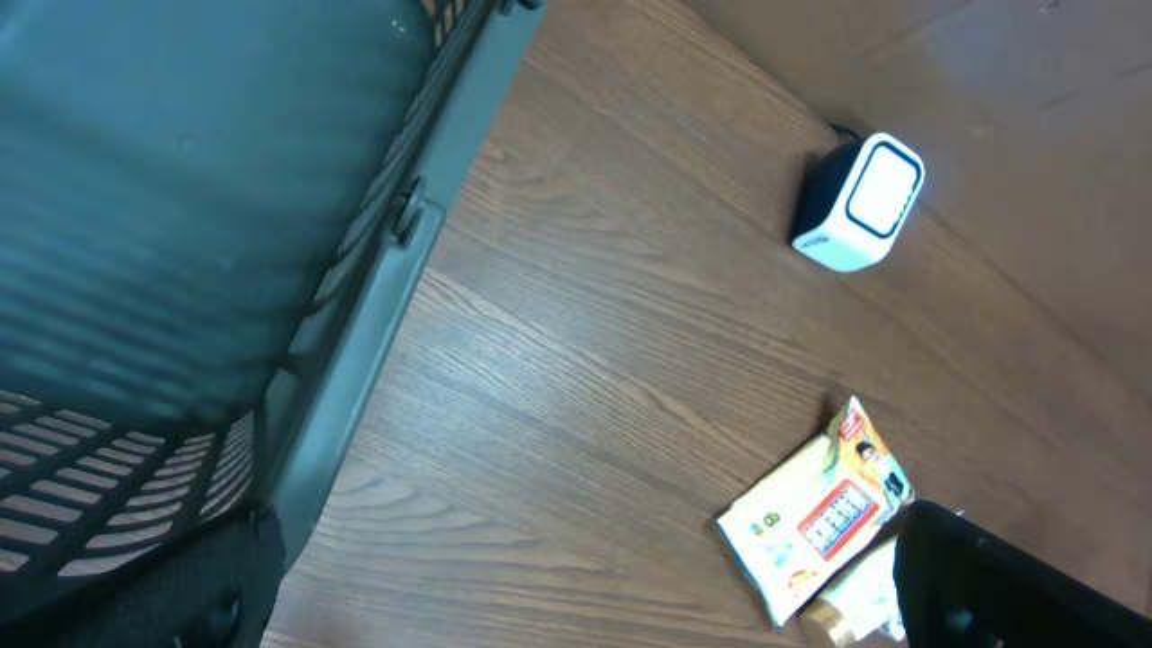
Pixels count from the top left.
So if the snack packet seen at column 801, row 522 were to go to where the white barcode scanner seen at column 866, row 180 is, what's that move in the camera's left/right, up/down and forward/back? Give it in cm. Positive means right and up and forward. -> +7, +33, +1
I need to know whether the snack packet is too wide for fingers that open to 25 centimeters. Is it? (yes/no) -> no
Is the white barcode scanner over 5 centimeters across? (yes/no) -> yes
